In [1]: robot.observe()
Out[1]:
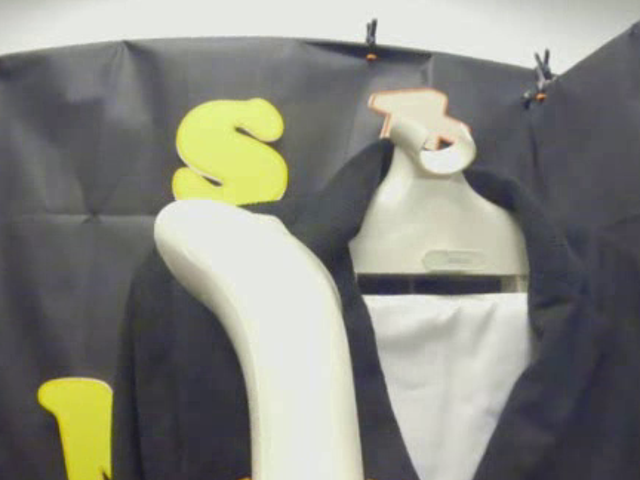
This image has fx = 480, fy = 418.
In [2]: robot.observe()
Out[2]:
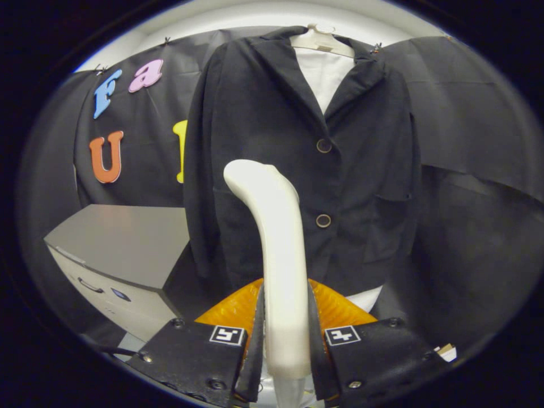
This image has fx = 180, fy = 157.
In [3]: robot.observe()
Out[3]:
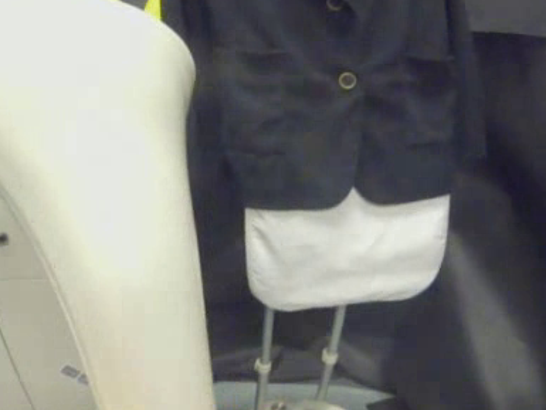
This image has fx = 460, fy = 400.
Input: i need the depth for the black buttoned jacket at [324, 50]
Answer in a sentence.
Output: The depth is 23.0 inches.
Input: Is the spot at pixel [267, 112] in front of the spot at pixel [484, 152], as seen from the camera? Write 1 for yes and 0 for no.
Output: 1
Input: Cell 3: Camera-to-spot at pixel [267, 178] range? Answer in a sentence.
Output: It's roughly 23.7 inches from the lens.
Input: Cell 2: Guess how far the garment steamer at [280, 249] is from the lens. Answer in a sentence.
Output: Its depth is about 4.7 inches.
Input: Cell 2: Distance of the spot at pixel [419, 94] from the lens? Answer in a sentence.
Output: It's about 14.3 inches away.
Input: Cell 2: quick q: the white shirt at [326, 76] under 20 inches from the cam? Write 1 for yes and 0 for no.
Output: 1
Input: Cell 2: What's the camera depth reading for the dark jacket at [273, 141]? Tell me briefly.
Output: Approximately 9.1 inches.
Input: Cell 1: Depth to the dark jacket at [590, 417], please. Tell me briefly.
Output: Somewhere near 10.8 inches.
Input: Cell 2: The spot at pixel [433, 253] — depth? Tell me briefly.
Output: About 16.9 inches.
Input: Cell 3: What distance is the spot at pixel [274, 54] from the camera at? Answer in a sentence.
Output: The camera is 22.2 inches from the spot at pixel [274, 54].
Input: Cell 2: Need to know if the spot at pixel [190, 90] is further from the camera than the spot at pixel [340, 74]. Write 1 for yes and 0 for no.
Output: 1
